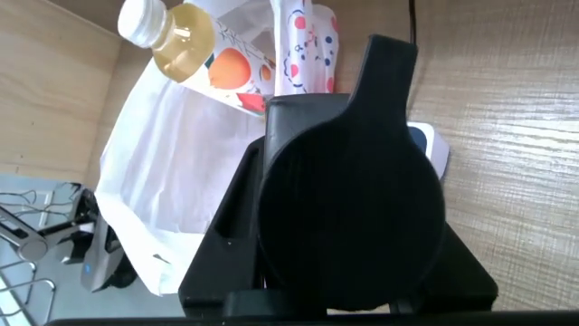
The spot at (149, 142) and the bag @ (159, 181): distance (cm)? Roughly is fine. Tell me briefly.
Straight-line distance, the spot at (149, 142) to the bag @ (159, 181): 5 cm.
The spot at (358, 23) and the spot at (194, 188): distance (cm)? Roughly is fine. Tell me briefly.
Straight-line distance, the spot at (358, 23) to the spot at (194, 188): 30 cm.
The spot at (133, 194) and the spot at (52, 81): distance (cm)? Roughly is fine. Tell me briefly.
Straight-line distance, the spot at (133, 194) to the spot at (52, 81): 40 cm.
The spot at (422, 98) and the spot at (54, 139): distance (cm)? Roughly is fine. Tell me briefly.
Straight-line distance, the spot at (422, 98) to the spot at (54, 139): 68 cm.
